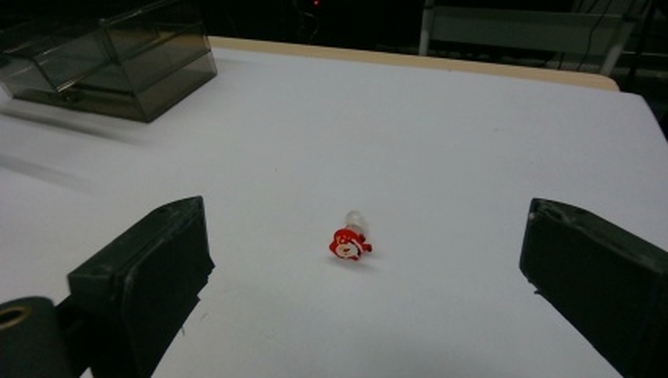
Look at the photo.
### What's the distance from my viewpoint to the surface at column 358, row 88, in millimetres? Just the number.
408

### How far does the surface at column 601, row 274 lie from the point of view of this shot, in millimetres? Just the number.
66

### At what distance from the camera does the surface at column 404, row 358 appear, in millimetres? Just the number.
175

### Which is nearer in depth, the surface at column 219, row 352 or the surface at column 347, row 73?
surface at column 219, row 352

